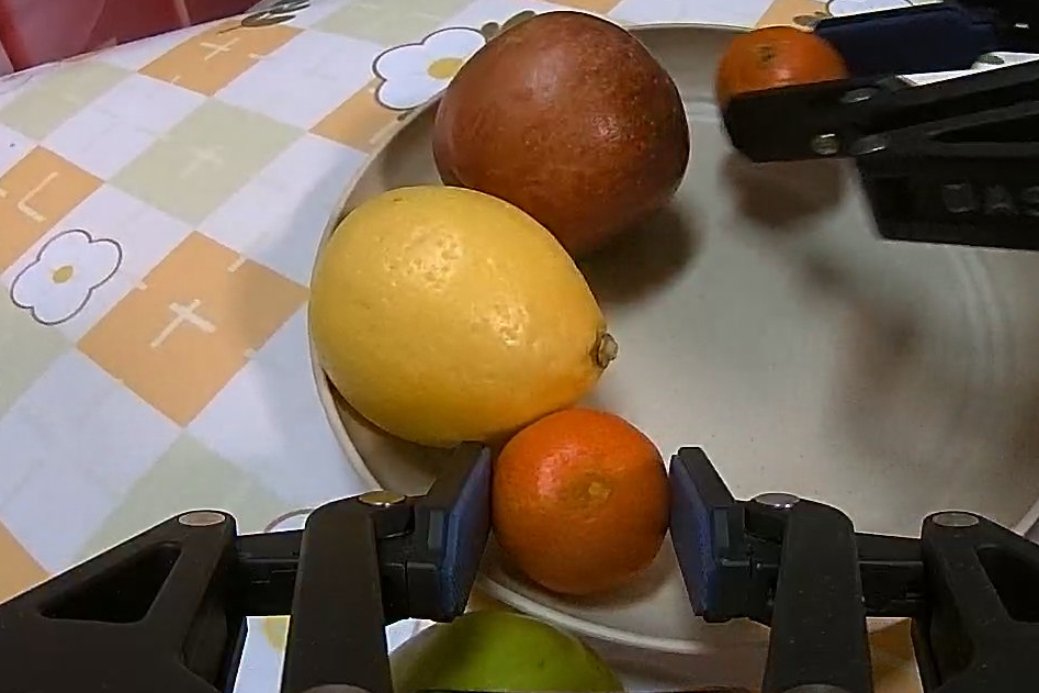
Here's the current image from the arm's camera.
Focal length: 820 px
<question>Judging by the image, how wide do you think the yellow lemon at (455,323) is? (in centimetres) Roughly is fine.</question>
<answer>6 cm.</answer>
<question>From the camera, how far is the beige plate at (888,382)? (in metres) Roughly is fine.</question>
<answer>0.20 m.</answer>
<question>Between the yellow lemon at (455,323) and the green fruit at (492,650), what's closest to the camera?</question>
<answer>The green fruit.</answer>
